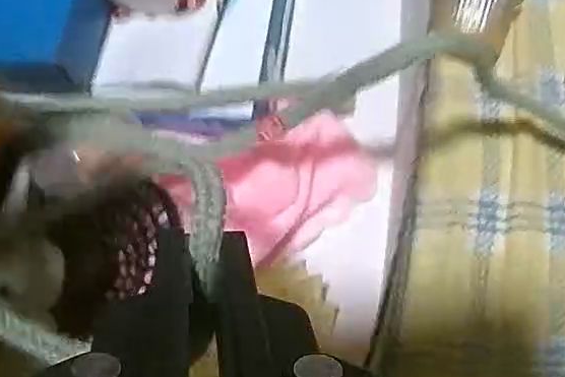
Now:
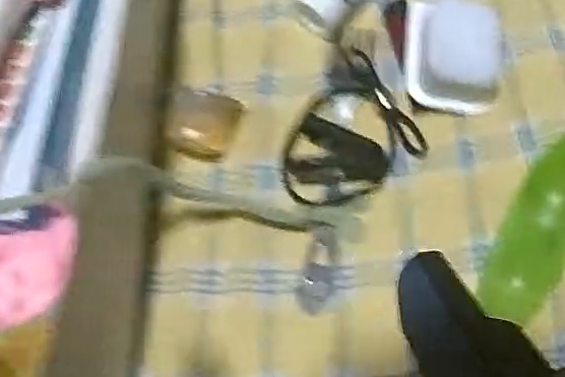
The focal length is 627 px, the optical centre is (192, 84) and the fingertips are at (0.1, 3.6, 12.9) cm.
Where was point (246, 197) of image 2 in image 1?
[544, 109]
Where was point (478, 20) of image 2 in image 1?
out of view
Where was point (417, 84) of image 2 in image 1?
out of view
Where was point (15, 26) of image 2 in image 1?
out of view
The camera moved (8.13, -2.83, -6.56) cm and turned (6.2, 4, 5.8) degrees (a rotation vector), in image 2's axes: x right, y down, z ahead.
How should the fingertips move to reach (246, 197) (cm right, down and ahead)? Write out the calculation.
Same point in image 1: (544, 109)
Lens distortion: too large to triangulate
Depth ≈ 26.6 cm
Right of the camera = (x − centre x) × depth / focal length = (246 − 192) × 26.6 / 627 = 2.3 cm
Down from the camera = (y − centre y) × depth / focal length = (197 − 84) × 26.6 / 627 = 4.8 cm
From the fingertips = (right, down, depth) − fingertips = (2.3, 4.8, 26.6) − (0.1, 3.6, 12.9) = (2.2, 1.2, 13.7) cm
Between the fingers? no
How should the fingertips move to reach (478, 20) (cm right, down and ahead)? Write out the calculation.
Same point in image 1: out of view, so can't triangulate
Depth ≈ 24.8 cm
Right of the camera ≈ 12.2 cm
Down from the camera ≈ -2.7 cm
From the fingertips = (right, down, depth) − fingertips = (12.2, -2.7, 24.8) − (0.1, 3.6, 12.9) = (12.1, -6.3, 11.9) cm
Between the fingers? no
